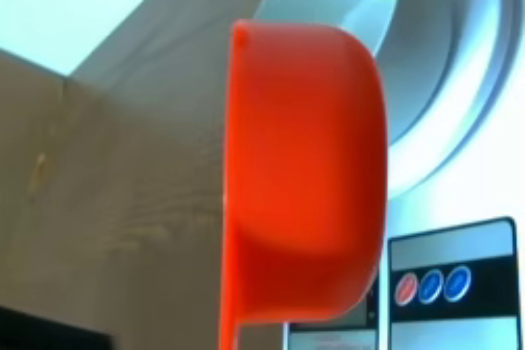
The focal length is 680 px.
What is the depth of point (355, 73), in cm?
10.5
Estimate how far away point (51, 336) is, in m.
0.256
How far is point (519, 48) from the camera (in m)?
0.280
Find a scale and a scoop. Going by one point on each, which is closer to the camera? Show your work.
Scale: pixel (440, 3), depth ≈ 29.0 cm
Scoop: pixel (305, 115), depth ≈ 10.1 cm
Depths: 10.1 < 29.0
Closer to the camera: scoop
